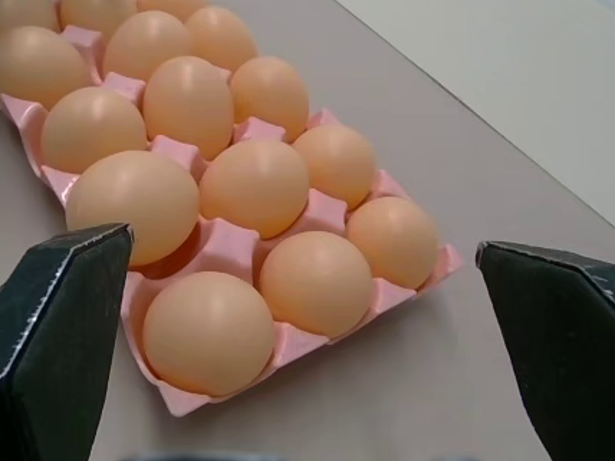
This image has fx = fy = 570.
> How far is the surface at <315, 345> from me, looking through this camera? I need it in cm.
That's 19.4 cm.
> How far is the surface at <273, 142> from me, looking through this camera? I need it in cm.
That's 22.7 cm.
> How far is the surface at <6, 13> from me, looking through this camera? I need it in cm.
That's 25.4 cm.
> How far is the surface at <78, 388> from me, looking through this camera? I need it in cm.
That's 7.1 cm.
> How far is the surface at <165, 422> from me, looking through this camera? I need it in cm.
That's 18.3 cm.
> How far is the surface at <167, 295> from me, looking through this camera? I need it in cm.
That's 17.7 cm.
